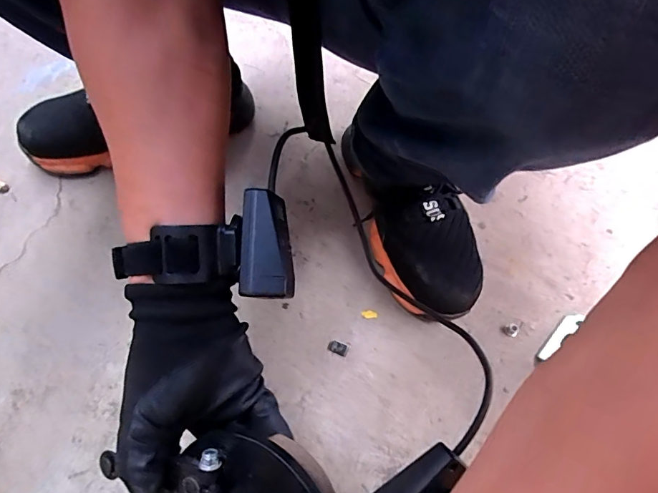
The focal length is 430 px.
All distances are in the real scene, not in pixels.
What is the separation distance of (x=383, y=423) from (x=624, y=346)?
10.57 inches

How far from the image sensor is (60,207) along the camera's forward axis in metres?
0.478

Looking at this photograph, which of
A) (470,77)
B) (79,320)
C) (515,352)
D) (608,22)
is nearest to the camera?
(608,22)

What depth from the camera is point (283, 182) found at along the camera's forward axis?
1.764ft

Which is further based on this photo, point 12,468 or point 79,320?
point 79,320

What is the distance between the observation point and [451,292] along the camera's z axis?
0.423 meters

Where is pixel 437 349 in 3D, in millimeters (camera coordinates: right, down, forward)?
(108, 105, 444)

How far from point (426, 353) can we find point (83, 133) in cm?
44.6

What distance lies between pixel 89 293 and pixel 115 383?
0.327 feet

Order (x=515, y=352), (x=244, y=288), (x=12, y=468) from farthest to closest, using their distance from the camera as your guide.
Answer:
(x=515, y=352) → (x=12, y=468) → (x=244, y=288)

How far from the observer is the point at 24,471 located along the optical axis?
1.103 feet

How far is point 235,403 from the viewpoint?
29.2 centimetres

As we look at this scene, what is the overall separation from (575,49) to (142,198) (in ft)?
0.725

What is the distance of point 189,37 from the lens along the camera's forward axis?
0.806 ft

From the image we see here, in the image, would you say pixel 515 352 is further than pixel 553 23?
Yes

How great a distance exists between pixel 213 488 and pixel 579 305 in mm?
427

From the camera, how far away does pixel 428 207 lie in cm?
44.6

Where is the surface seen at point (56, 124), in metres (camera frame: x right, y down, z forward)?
(-0.309, -0.137, 0.474)

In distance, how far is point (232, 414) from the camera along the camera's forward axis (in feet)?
0.976

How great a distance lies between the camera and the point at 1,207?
0.468 meters

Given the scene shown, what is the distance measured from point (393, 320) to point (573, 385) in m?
0.278

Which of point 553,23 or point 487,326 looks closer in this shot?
point 553,23

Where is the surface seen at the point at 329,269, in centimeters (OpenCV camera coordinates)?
(-0.1, 2.6, 47.8)
